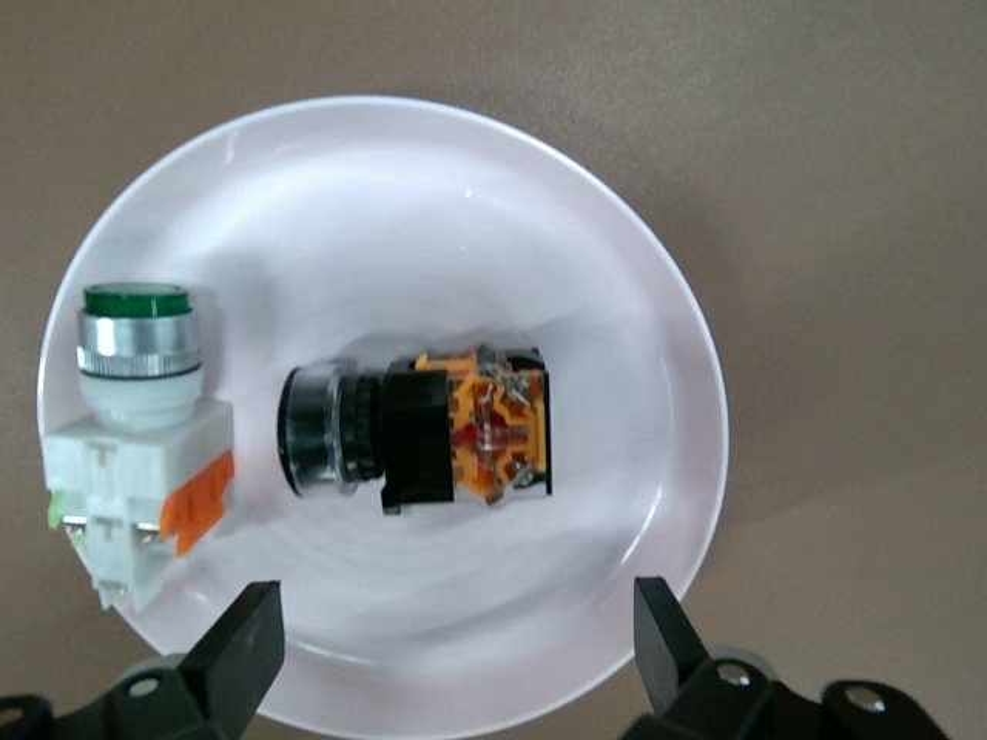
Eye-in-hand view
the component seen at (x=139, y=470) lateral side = left
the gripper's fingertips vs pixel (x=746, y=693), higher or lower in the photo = higher
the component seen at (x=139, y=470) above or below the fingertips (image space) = above
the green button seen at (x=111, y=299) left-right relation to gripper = left
